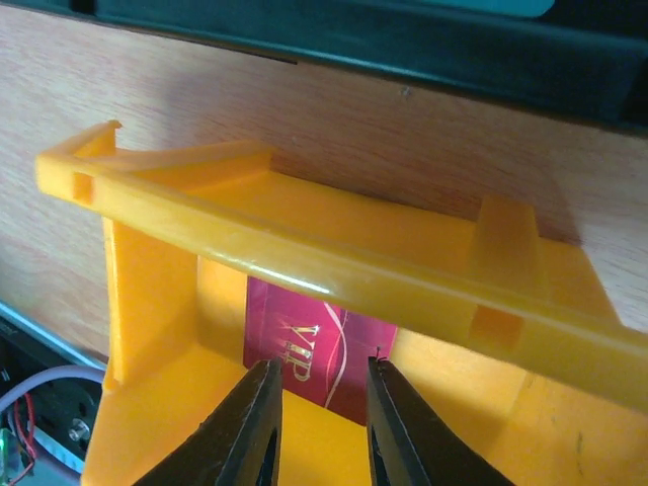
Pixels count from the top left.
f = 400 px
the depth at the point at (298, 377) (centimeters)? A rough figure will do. ~17 cm.
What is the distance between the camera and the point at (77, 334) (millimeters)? ~251 mm.
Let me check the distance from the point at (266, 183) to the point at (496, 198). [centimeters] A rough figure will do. ~8 cm.
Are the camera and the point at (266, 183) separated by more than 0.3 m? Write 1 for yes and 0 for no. 0
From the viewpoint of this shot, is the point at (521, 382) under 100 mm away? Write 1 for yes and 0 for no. 0
